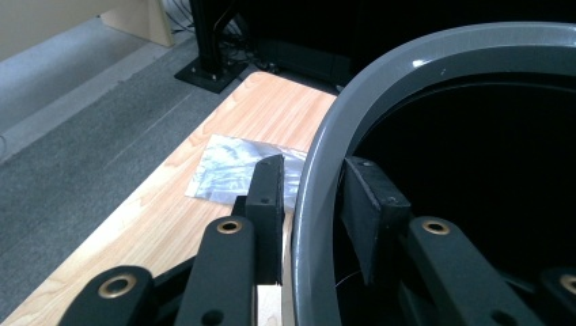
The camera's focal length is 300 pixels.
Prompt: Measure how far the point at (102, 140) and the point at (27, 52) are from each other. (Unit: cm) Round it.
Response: As the crow flies, the point at (102, 140) to the point at (27, 52) is 99 cm.

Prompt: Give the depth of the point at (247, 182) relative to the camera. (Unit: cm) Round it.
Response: The point at (247, 182) lies at roughly 42 cm from the camera.

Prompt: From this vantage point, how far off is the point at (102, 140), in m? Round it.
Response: The camera is separated from the point at (102, 140) by 1.33 m.

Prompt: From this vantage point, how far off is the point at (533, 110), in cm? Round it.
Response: Seen from the camera, the point at (533, 110) lies at a depth of 18 cm.

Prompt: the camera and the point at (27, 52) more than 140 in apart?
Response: nope

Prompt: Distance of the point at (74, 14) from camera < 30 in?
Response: nope

